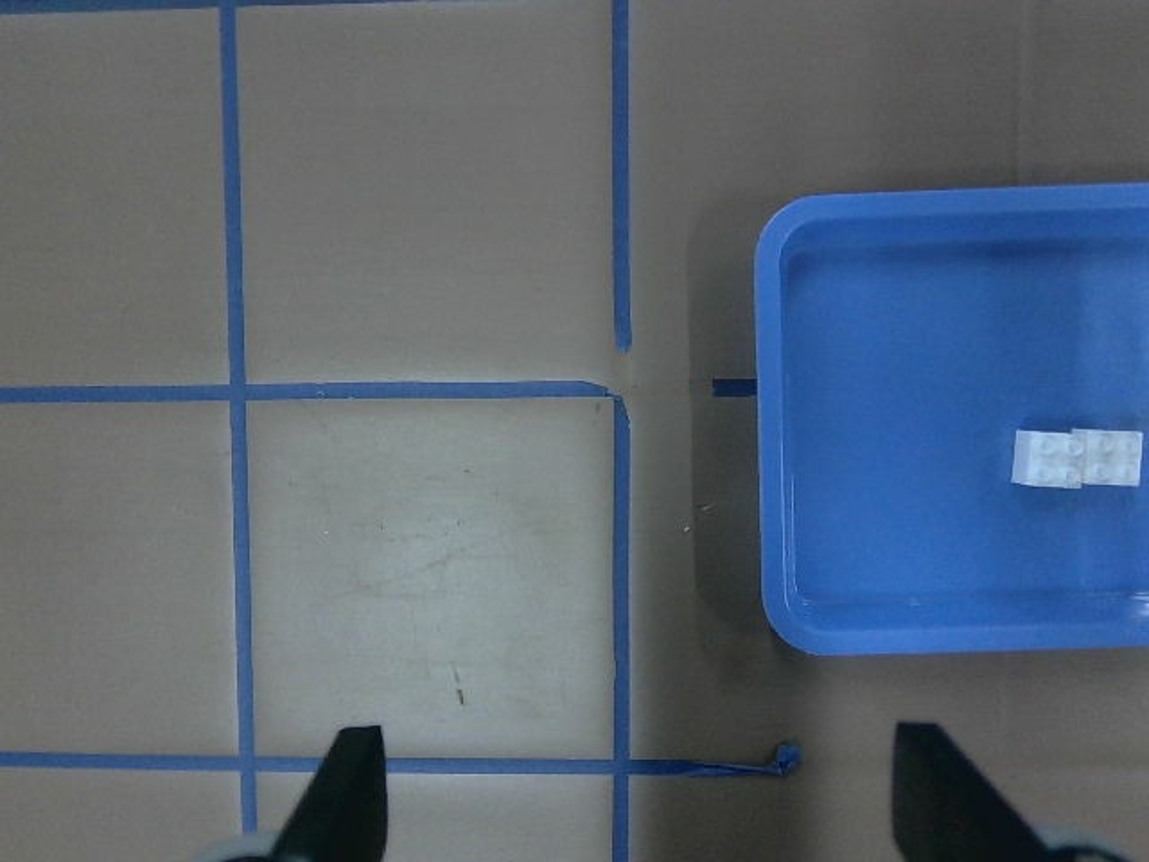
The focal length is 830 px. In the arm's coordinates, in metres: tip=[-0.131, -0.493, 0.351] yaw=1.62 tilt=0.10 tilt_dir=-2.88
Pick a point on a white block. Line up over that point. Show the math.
White block: at (1047, 458)
Going straight down, the gripper lands at: (617, 517)
Gap right in the picture ≈ 0.253 m
Gap up in the picture ≈ 0.034 m
Picture right, in the arm's axes = (cos(yaw), sin(yaw)) = (cos(1.62), sin(1.62)) = (-0.049, 0.999)
Picture up, in the arm's axes = (-sin(yaw), cos(yaw)) = (-0.999, -0.049)
Move = gap right × picture right + gap up × picture up = 0.253 × (-0.049, 0.999) + 0.034 × (-0.999, -0.049) = (-0.046, 0.251) m
Target = tip + move = (-0.131, -0.493) + (-0.046, 0.251) = (-0.177, -0.242) m
Distance to move = √((-0.046)² + 0.251²) = 0.255 m
Lined up to begin with (within 0.02 m)? 0.255 ≥ 0.02, so no
